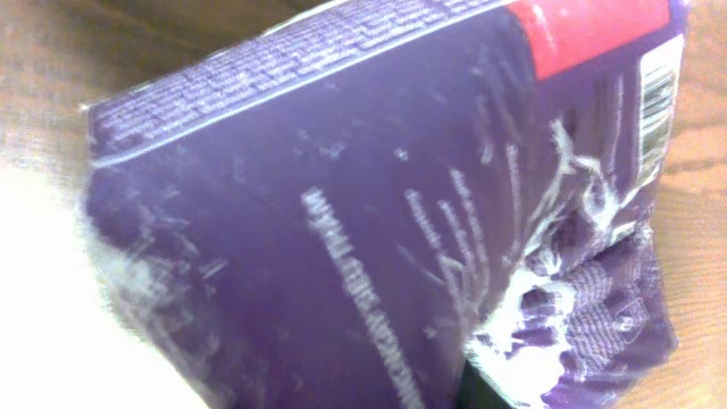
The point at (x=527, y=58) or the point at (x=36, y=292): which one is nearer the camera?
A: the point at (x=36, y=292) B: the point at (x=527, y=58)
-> B
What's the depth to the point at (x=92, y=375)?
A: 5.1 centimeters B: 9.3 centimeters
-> B
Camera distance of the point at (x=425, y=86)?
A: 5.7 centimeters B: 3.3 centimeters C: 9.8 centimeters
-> A
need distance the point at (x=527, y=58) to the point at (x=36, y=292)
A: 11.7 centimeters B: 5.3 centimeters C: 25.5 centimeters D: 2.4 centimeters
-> A
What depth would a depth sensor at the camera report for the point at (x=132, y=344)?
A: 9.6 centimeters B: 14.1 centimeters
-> A
